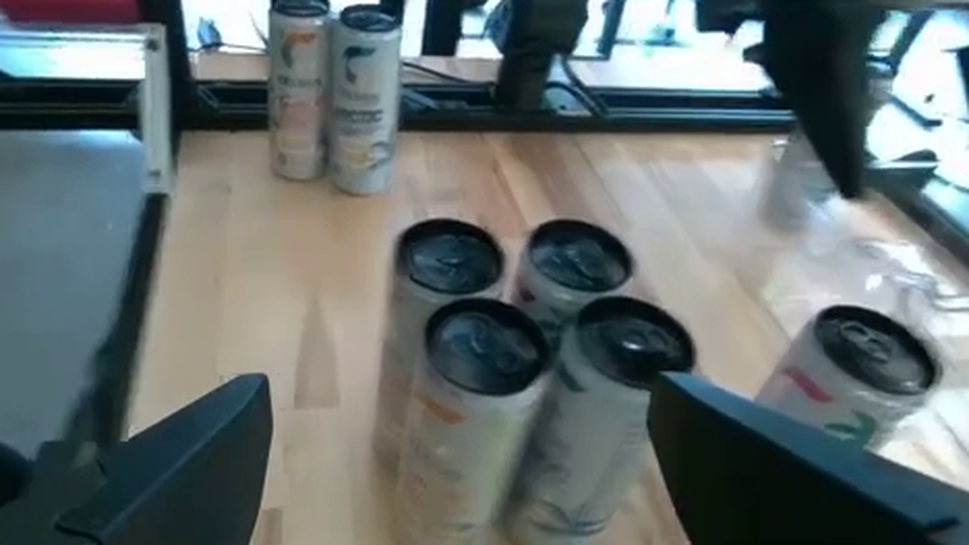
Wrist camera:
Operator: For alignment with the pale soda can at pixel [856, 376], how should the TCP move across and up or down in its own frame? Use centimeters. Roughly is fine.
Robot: 18 to the right and 8 down
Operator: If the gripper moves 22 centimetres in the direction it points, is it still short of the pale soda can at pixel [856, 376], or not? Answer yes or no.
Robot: No
